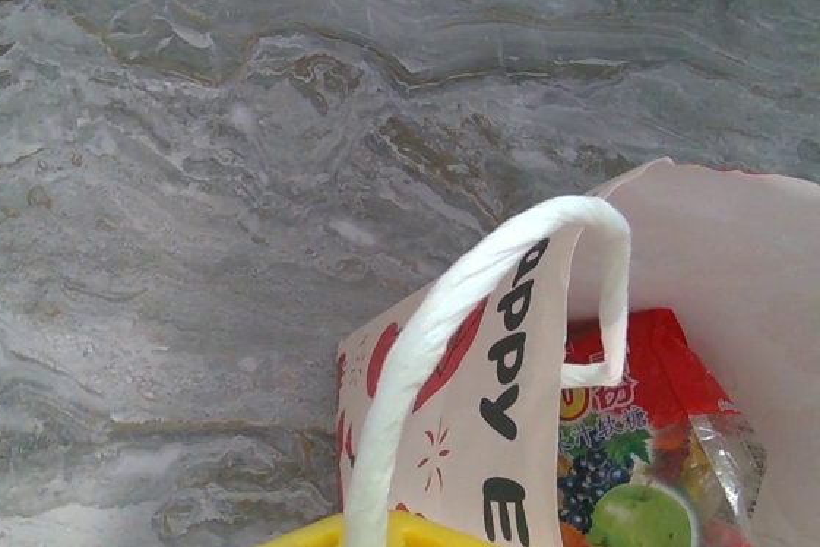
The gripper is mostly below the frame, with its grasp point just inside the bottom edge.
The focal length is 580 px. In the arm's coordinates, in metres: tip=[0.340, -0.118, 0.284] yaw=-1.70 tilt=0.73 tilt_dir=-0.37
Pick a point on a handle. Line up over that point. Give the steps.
Handle: pixel (474, 277)
Where the gripper would land: (273, 496)
Error right in the picture ≈ 0.008 m
Error up in the picture ≈ 0.035 m
Picture right, in the arm's axes = (cos(yaw), sin(yaw)) = (cos(-1.70), sin(-1.70)) = (-0.129, -0.992)
Picture up, in the arm's axes = (-sin(yaw), cos(yaw)) = (0.992, -0.129)
Move = error right · picture right + error up · picture up = 0.008 · (-0.129, -0.992) + 0.035 · (0.992, -0.129) = (0.034, -0.012) m
New position = tip + move = (0.340, -0.118) + (0.034, -0.012) = (0.374, -0.130) m
Length of the move = √(0.034² + (-0.012)²) = 0.036 m
Already lined up (within 0.02 m)? 0.036 ≥ 0.02, so no
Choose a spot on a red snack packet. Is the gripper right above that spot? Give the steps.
Red snack packet: pixel (662, 459)
Where the gripper would land: (273, 496)
Error right in the picture ≈ 0.140 m
Error up in the picture ≈ 0.017 m
Picture right, in the arm's axes = (cos(yaw), sin(yaw)) = (cos(-1.70), sin(-1.70)) = (-0.129, -0.992)
Picture up, in the arm's axes = (-sin(yaw), cos(yaw)) = (0.992, -0.129)
Move = error right · picture right + error up · picture up = 0.140 · (-0.129, -0.992) + 0.017 · (0.992, -0.129) = (-0.001, -0.141) m
New position = tip + move = (0.340, -0.118) + (-0.001, -0.141) = (0.339, -0.259) m
Length of the move = √((-0.001)² + (-0.141)²) = 0.141 m
Lined up (within 0.02 m)? 0.141 ≥ 0.02, so no
